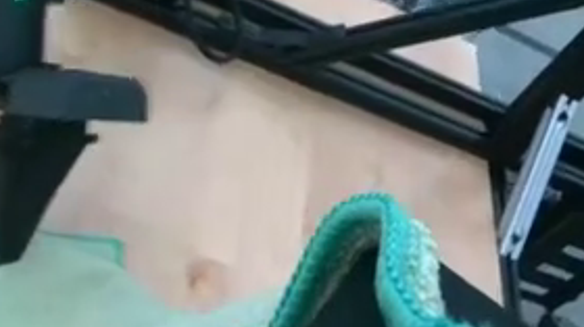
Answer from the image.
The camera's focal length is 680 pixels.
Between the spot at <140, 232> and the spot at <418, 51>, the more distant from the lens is the spot at <418, 51>.
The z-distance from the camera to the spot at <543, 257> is 749 mm.
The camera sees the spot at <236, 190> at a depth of 515 mm.
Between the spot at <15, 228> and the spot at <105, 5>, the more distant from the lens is the spot at <105, 5>.
